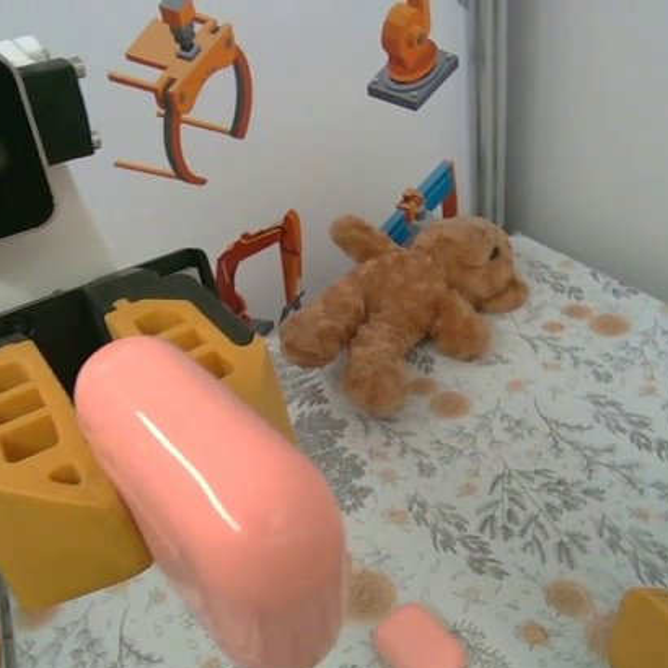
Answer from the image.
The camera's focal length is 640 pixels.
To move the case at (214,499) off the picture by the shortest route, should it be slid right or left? Left.
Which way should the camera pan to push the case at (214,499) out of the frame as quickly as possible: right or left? Right.
